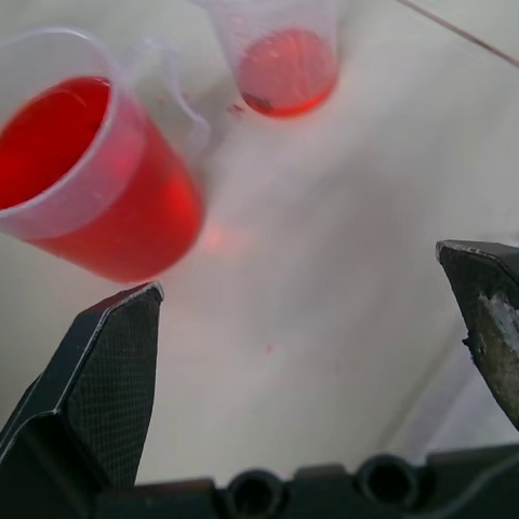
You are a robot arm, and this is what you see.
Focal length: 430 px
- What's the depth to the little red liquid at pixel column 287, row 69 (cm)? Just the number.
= 23.2
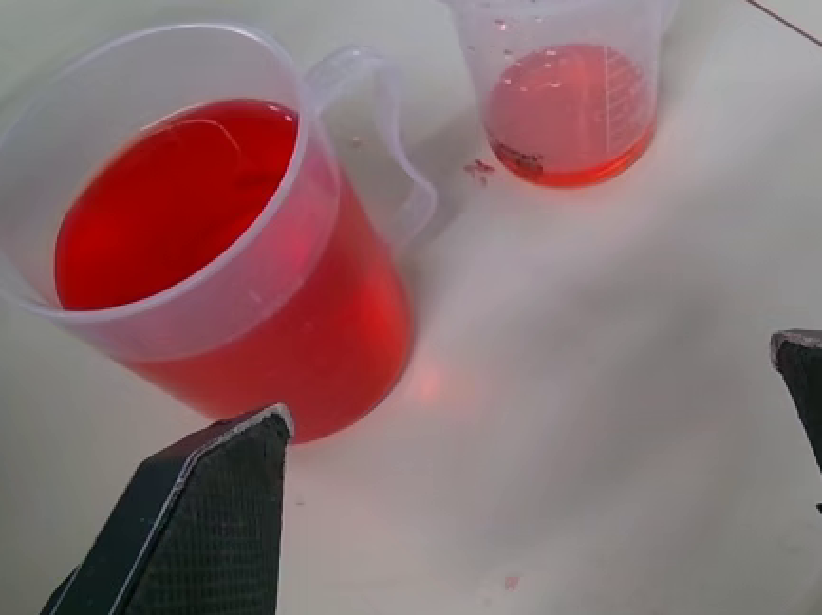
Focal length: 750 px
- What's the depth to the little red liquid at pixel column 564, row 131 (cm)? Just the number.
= 25.2
